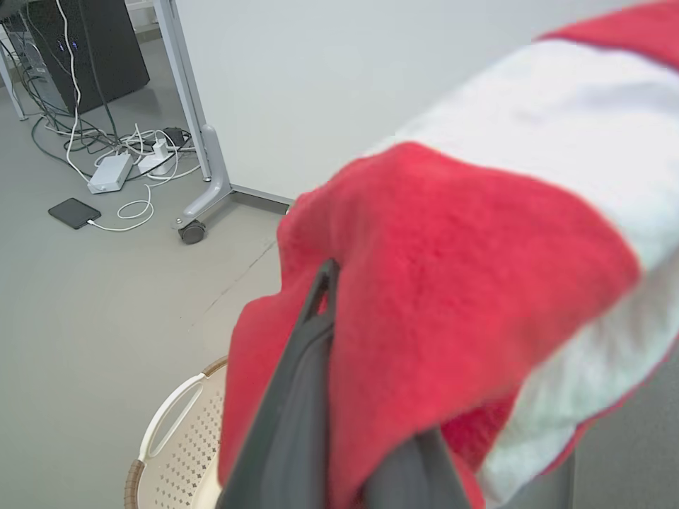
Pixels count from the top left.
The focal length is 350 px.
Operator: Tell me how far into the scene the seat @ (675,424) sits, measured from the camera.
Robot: The depth is 266 mm.
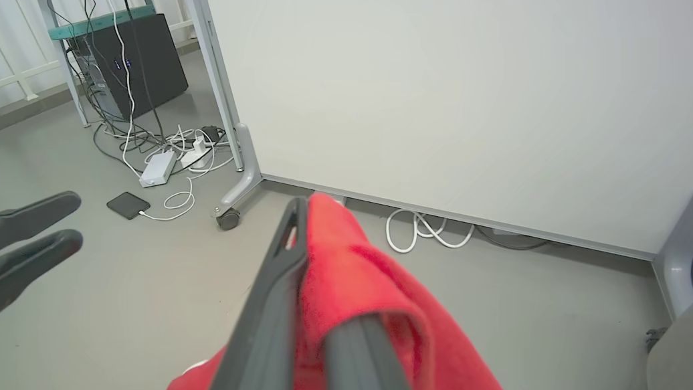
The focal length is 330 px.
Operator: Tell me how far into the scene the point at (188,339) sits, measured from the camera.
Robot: The depth is 632 mm.
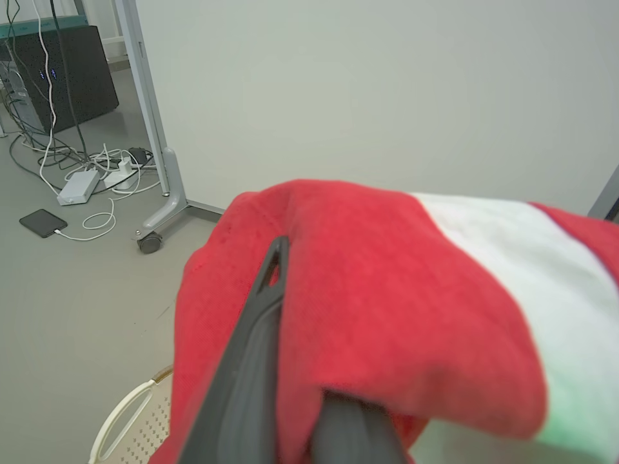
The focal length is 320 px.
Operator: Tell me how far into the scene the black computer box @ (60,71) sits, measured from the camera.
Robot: The depth is 1494 mm.
